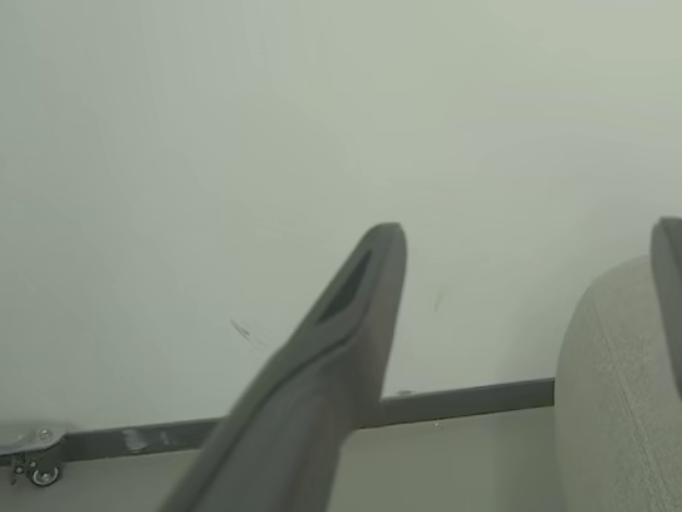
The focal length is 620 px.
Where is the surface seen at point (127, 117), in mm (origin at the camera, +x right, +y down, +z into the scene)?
(-243, -164, 811)

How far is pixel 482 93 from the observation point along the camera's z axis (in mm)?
708

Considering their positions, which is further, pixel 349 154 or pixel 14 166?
pixel 14 166

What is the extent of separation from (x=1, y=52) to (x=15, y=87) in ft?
0.13

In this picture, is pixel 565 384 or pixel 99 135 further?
pixel 99 135

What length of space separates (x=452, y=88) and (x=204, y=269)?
403 mm

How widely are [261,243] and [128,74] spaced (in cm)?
24.3

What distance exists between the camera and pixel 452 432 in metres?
0.87

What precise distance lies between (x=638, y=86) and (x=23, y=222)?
783 millimetres

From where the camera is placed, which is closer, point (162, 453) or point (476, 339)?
point (476, 339)

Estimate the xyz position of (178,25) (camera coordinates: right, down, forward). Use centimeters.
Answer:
(-17.4, -25.7, 75.5)

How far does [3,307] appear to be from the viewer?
3.126ft

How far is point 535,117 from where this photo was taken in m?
0.70

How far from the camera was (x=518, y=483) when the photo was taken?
754 millimetres

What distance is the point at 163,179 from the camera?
2.740ft

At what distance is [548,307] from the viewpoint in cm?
80.3

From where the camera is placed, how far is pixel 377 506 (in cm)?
78.7

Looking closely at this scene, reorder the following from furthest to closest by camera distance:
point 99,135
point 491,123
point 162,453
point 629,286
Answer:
point 162,453 > point 99,135 > point 491,123 > point 629,286

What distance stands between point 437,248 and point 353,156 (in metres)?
0.16

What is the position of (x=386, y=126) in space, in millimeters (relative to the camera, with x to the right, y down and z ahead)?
(55, -156, 749)

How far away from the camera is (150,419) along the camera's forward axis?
99.7 cm

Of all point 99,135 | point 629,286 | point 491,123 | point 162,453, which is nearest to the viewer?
point 629,286

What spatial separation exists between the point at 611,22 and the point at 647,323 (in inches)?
15.66
